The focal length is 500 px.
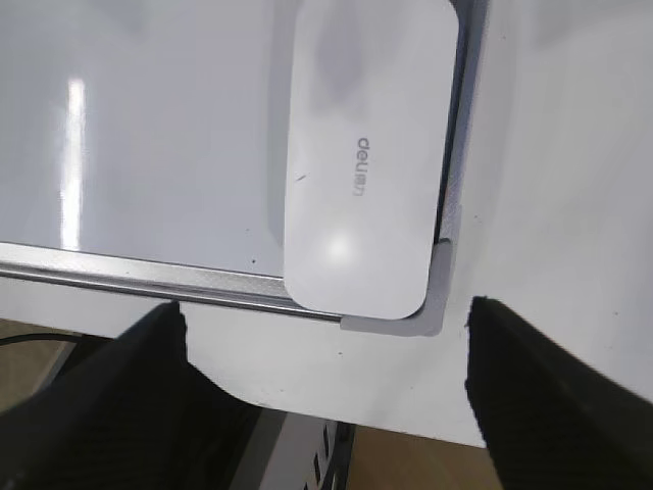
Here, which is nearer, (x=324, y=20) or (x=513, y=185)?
(x=324, y=20)

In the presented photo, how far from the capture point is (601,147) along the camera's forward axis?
0.22 meters

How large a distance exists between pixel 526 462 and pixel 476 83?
0.17 metres

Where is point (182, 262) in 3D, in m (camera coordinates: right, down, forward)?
(-0.073, 0.018, 0.251)

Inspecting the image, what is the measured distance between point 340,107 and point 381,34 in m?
0.03

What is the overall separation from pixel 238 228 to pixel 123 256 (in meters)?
0.06

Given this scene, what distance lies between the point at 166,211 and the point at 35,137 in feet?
0.24

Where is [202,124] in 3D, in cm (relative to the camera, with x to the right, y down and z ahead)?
(-5.9, -4.8, 23.4)

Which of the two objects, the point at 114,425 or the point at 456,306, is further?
the point at 456,306

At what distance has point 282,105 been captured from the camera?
0.743 ft

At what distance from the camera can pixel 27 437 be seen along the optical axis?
0.07 m

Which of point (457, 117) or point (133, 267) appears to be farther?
point (133, 267)

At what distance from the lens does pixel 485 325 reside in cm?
10.6

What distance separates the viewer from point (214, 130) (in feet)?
0.77

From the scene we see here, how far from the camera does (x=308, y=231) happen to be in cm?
20.5

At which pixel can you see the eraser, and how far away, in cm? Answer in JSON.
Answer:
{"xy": [366, 153], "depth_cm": 19.3}

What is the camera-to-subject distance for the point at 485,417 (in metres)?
0.11

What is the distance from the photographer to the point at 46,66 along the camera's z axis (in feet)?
0.78
